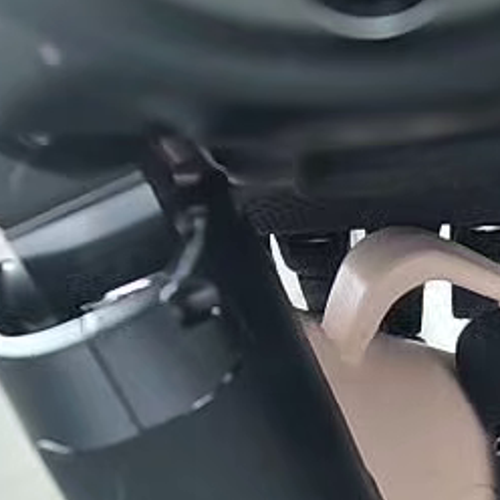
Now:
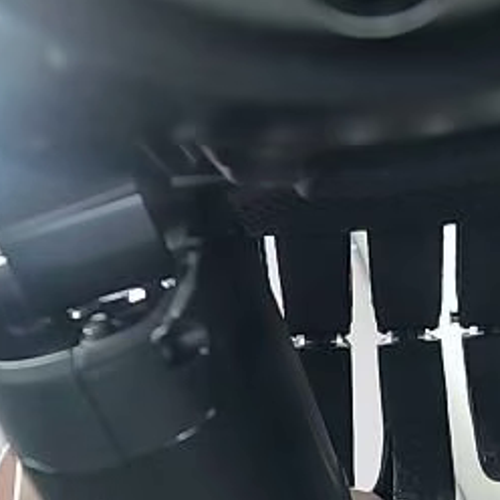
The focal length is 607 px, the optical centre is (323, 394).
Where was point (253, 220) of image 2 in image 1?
on the gripper
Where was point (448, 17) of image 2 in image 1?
on the gripper
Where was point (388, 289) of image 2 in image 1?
moved
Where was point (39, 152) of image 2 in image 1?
on the gripper
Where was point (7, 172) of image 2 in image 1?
on the gripper
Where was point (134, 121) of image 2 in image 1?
on the gripper
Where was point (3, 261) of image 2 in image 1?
on the gripper
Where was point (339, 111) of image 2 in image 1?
on the gripper
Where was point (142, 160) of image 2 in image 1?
on the gripper
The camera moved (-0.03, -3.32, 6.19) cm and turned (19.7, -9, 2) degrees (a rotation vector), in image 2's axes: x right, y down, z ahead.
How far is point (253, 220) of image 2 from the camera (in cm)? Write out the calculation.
Same point in image 1: it moves with the camera, so can't triangulate
Depth ≈ 7.5 cm
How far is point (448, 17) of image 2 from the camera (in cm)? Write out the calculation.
Same point in image 1: it moves with the camera, so can't triangulate
Depth ≈ 4.3 cm
